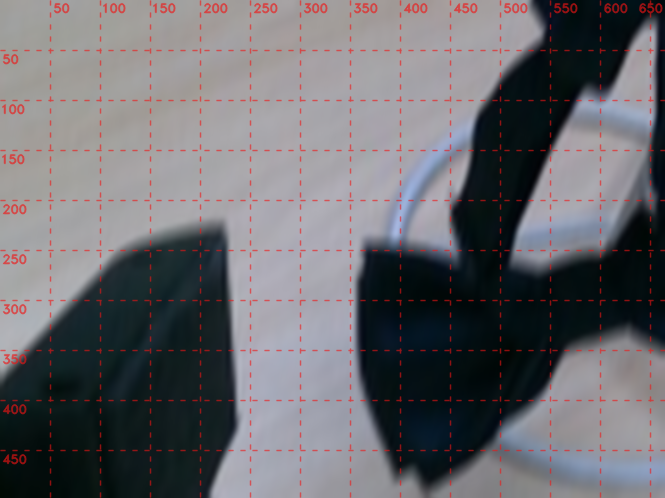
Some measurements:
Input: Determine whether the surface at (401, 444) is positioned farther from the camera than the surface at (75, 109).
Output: no
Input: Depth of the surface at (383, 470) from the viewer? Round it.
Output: approx. 26 centimetres
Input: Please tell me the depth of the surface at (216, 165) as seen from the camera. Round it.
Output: approx. 31 centimetres
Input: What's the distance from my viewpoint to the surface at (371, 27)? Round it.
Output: approx. 35 centimetres
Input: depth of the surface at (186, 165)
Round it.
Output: approx. 31 centimetres
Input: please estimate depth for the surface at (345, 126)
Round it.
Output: approx. 32 centimetres
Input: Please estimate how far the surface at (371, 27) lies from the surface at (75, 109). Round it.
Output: approx. 11 centimetres
